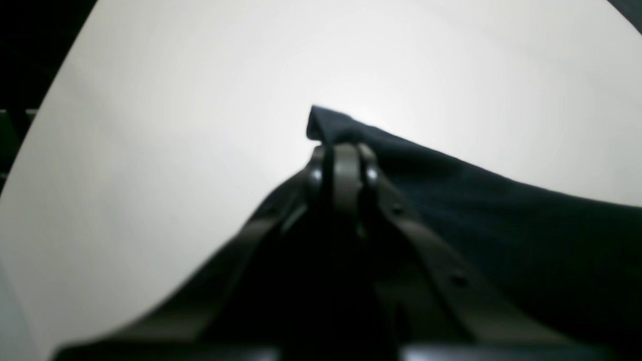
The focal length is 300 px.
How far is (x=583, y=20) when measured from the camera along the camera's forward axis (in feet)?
0.931

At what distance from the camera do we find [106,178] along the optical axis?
242 millimetres

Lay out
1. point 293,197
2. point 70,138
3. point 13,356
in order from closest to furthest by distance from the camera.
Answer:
point 293,197
point 13,356
point 70,138

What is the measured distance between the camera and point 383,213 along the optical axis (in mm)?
87

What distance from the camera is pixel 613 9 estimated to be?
0.948 ft

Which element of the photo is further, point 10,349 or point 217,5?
point 217,5

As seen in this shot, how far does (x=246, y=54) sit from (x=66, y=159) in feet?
0.581

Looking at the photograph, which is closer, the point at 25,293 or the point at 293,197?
the point at 293,197

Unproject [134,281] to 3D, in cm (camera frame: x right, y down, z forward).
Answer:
(-12.9, 7.0, 20.9)

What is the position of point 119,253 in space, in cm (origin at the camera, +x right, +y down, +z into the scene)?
(-14.5, 5.3, 21.7)

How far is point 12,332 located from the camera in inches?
7.86

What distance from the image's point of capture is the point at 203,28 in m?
0.306

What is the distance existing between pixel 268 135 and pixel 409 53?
15.5cm

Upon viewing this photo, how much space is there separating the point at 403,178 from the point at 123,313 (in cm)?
20.8

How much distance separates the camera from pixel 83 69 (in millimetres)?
292

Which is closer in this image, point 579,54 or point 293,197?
point 293,197

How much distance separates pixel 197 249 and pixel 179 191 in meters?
0.050

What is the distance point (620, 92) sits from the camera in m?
0.248

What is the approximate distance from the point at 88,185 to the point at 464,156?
0.301 m

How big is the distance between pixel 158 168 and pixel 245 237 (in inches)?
7.88

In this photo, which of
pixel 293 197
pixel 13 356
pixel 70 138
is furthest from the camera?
pixel 70 138

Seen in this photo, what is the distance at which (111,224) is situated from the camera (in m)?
0.226

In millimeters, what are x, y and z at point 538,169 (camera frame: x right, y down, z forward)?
(173, -8, 225)
